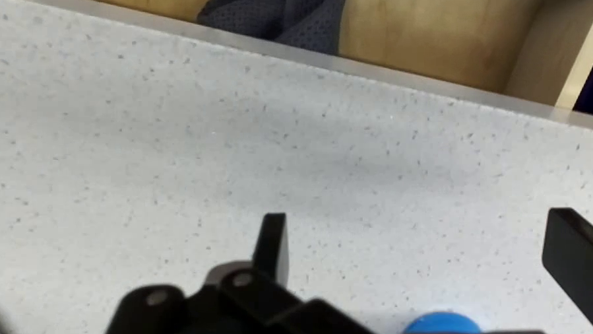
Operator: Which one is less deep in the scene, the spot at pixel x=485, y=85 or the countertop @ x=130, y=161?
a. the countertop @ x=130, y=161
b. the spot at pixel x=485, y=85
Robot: a
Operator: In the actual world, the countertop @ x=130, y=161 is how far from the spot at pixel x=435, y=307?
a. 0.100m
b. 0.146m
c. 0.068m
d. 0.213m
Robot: d
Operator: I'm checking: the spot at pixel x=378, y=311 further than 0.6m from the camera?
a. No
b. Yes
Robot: a
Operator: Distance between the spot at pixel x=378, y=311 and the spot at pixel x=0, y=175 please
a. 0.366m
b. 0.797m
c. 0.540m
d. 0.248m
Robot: d
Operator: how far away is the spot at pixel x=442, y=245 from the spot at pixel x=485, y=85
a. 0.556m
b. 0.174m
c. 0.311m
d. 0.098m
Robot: b
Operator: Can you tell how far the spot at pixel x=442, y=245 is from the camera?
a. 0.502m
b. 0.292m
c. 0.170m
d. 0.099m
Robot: b
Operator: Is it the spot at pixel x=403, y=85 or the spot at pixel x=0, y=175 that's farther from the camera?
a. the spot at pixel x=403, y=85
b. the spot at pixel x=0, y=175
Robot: b
